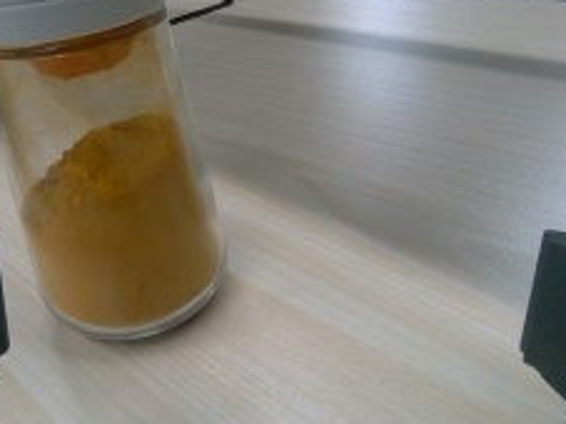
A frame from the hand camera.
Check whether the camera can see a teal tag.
No

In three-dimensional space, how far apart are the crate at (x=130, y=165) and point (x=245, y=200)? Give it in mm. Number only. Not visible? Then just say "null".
null

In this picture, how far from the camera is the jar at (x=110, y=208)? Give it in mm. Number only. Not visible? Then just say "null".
167

